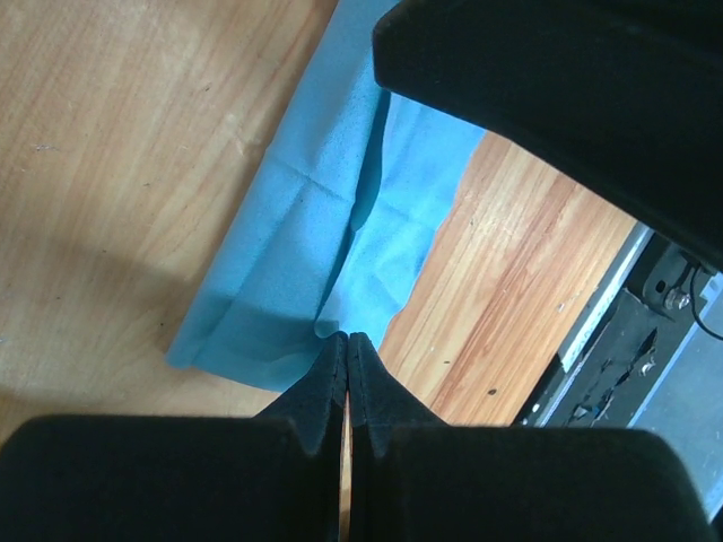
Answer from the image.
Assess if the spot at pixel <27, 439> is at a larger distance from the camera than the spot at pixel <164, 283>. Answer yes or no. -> No
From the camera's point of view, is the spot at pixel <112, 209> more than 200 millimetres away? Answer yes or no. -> No
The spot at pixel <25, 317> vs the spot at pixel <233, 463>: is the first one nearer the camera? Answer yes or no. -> No
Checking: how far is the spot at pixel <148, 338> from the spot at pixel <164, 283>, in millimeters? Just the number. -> 16
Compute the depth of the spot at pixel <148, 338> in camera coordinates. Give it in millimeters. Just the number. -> 126
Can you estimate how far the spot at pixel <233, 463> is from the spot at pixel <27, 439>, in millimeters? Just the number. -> 14
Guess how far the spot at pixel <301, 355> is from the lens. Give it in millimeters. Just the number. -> 146
